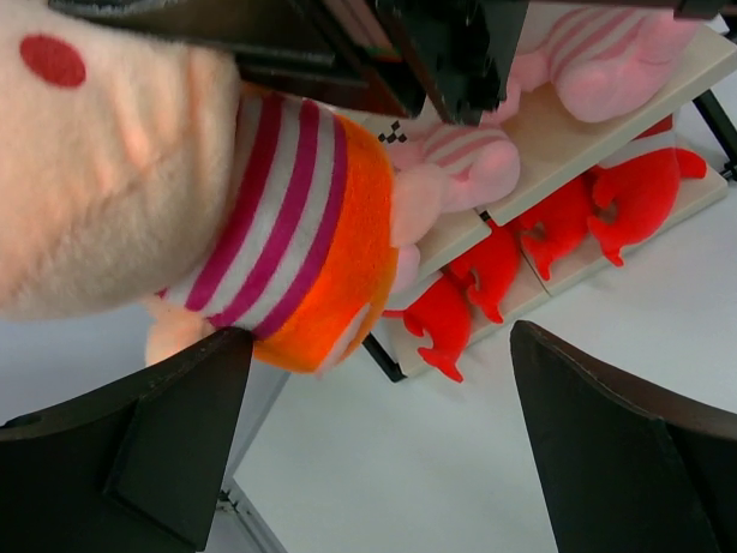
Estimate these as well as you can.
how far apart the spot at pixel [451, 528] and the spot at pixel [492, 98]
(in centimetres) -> A string stretched from the spot at pixel [451, 528] to the spot at pixel [492, 98] would measure 60.0 cm.
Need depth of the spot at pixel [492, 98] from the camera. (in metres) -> Measured from the camera, the spot at pixel [492, 98] is 0.113 m away.
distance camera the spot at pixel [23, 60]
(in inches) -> Measured from the camera, the spot at pixel [23, 60] is 3.6 in away.
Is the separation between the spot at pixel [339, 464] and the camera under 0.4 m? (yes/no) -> No
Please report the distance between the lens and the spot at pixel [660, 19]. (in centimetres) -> From where the picture was taken, the spot at pixel [660, 19] is about 32.0 cm away.
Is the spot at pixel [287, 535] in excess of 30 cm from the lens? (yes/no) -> Yes
